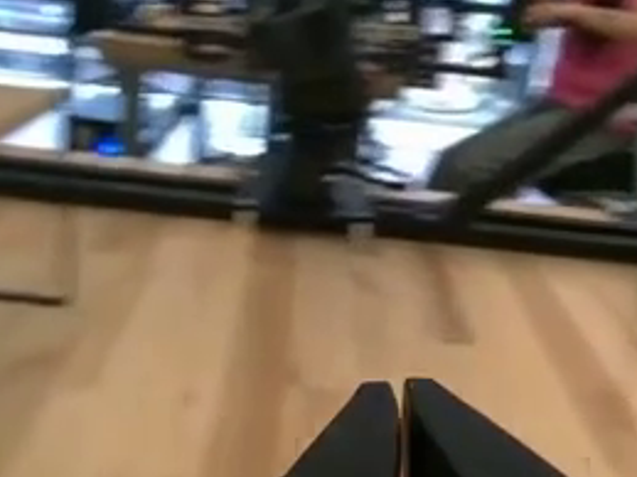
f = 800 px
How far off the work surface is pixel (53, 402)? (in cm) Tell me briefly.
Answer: It's 0.0 cm up.
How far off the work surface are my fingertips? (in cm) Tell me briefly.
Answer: The tips are 19.1 cm up.
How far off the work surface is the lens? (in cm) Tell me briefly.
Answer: It's 24.9 cm up.
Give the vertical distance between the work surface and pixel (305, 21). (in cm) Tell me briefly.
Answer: It's 20.0 cm up.
